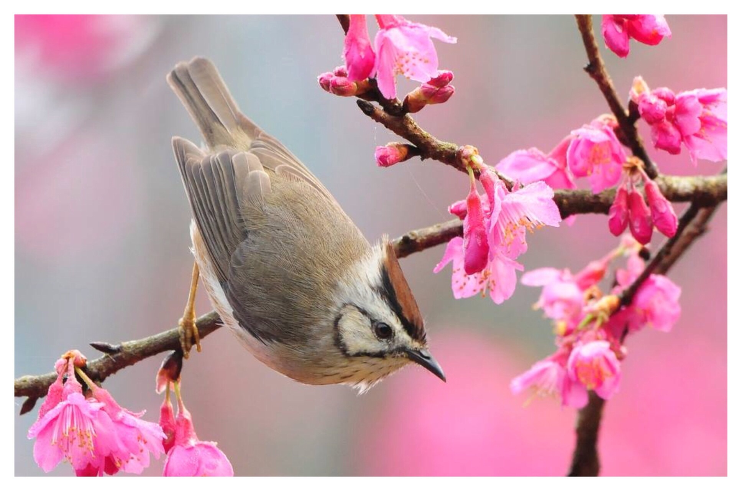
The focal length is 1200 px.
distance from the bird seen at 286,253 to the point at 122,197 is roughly 104 millimeters
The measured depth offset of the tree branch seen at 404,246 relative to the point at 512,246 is 48 millimeters.
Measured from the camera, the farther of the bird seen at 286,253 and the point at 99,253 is the point at 99,253.
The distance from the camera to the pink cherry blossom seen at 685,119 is 353 millimeters.
